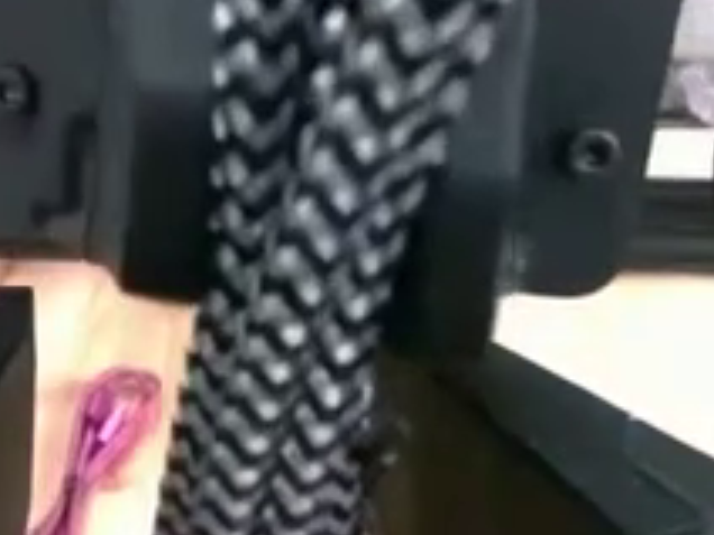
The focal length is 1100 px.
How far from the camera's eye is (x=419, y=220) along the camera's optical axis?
3.07 inches

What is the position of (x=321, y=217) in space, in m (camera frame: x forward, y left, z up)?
(0.075, 0.003, 0.003)

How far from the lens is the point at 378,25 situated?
2.80 inches

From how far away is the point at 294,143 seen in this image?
0.244ft

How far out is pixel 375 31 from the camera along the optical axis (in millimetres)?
71

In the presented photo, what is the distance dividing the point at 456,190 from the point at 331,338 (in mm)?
13

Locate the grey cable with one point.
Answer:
(298,38)

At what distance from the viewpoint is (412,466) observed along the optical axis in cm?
9.3

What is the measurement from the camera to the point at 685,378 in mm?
510

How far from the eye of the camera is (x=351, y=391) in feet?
0.267

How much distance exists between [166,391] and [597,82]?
0.388 meters

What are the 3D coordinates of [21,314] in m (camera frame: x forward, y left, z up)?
(0.093, 0.029, -0.004)

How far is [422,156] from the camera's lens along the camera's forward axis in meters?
0.076

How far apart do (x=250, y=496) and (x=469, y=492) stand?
0.051 feet
